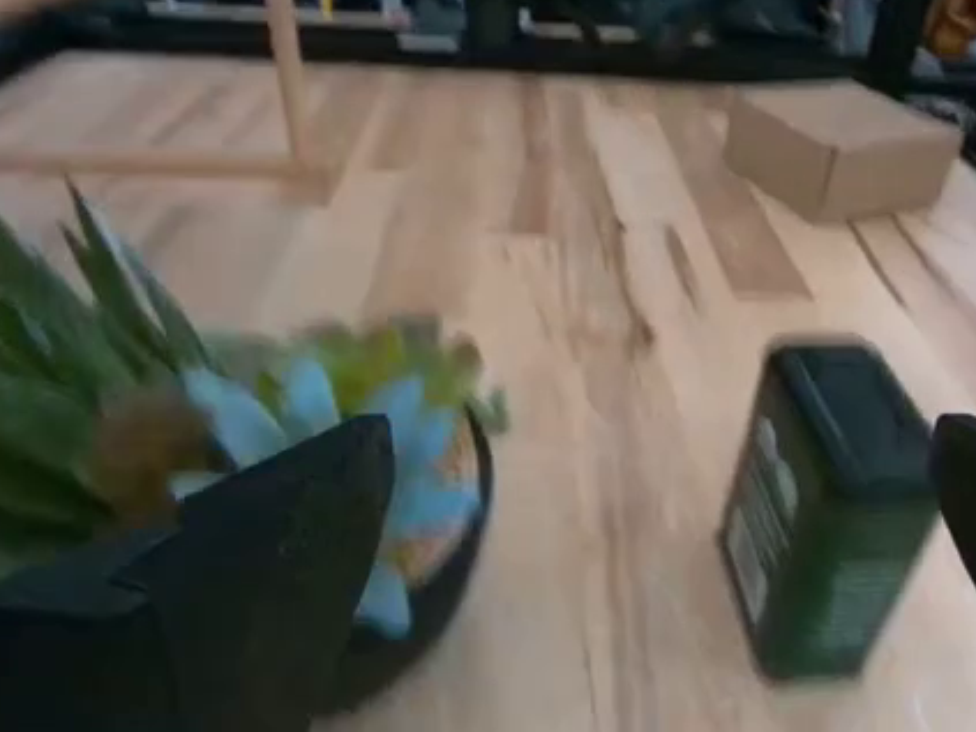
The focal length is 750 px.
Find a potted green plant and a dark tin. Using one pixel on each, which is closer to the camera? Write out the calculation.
Potted green plant: pixel (137, 409), depth ≈ 13.6 cm
Dark tin: pixel (827, 511), depth ≈ 17.8 cm
Depths: 13.6 < 17.8
Closer: potted green plant
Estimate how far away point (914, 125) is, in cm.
47.1
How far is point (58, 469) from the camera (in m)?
0.147
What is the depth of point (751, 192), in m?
0.500
